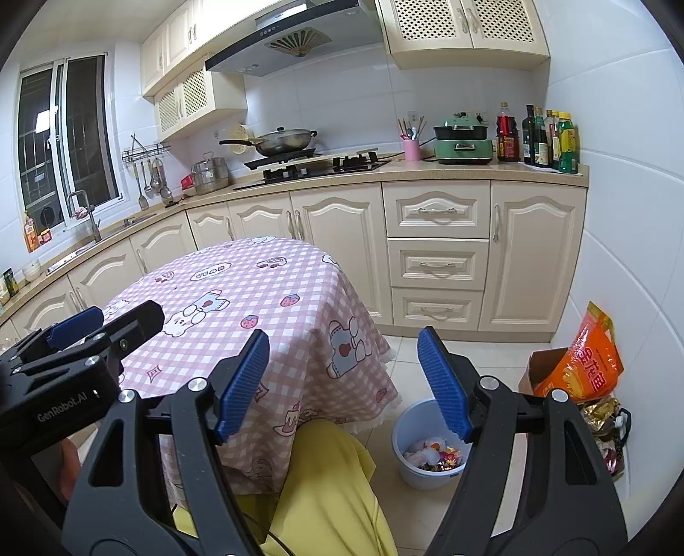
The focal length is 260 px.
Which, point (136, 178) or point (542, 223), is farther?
point (136, 178)

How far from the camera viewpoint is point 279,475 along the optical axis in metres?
0.292

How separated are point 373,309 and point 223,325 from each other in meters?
0.952

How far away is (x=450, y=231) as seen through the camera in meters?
0.925

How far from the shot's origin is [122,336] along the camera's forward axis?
3.35 inches

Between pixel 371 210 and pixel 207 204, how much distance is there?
93.9 cm

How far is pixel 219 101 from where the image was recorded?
52.00 inches

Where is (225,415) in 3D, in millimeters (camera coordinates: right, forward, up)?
(-39, 71, -51)

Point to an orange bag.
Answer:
(585, 364)

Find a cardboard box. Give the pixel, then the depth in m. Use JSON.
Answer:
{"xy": [543, 367], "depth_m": 0.737}

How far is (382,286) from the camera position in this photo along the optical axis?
3.765ft

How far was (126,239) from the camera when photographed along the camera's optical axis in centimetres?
104.3

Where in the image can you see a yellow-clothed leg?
(325, 492)

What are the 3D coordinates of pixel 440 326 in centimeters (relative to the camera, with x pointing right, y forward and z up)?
(44.1, 113.3, -28.9)

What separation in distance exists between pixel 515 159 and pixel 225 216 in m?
1.487

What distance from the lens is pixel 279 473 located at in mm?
292

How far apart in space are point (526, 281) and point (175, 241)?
182.3 cm

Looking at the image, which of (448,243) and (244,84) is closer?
(448,243)

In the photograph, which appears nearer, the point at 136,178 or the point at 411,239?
the point at 411,239

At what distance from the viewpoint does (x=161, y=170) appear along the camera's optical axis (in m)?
1.667
